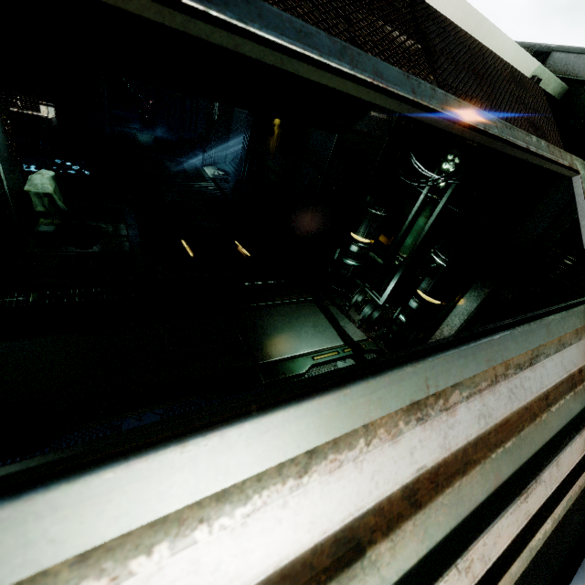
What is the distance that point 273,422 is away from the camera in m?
0.43

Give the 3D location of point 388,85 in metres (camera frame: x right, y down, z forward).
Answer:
(0.22, -0.47, 0.67)

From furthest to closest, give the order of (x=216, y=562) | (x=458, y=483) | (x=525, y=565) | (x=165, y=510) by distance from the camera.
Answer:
1. (x=525, y=565)
2. (x=458, y=483)
3. (x=216, y=562)
4. (x=165, y=510)

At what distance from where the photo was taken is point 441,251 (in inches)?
197

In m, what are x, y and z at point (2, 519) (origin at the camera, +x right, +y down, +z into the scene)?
(-0.28, 0.22, 0.28)

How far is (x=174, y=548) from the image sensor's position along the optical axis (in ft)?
1.15

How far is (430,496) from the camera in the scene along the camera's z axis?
0.60 meters

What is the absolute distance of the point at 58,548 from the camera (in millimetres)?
297

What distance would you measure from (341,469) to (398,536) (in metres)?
0.20

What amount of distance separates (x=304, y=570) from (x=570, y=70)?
6282 mm

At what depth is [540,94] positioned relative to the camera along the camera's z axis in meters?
3.39

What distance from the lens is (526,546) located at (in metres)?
0.78

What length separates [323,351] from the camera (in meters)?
5.68

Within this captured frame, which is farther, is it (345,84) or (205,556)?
(345,84)

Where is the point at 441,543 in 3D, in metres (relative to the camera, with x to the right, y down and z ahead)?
(0.31, 0.52, 0.60)

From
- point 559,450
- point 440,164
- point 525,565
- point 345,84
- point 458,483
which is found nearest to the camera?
point 345,84

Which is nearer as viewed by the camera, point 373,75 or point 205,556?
point 205,556

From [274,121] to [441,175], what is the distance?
7393 mm

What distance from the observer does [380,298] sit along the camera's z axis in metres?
6.57

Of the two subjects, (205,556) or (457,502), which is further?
(457,502)

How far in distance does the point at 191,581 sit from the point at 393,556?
374mm

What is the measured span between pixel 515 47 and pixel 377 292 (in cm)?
445

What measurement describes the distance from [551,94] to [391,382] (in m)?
5.11
